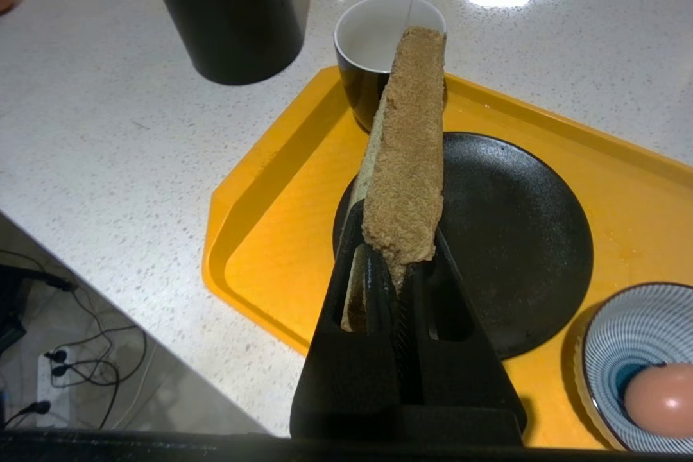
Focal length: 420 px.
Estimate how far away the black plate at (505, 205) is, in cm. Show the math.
Physical size ≈ 17.6 cm
Edges: (477, 134), (556, 332)
Apparent size = sqrt((556 - 477)^2 + (332 - 134)^2) = 213 px
Distance from the camera = focal length * physical size / apparent size = 420 * 17.6 / 213 = 34.7 cm
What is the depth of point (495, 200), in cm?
35.0
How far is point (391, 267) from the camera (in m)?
0.094
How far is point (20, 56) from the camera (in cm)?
51.3
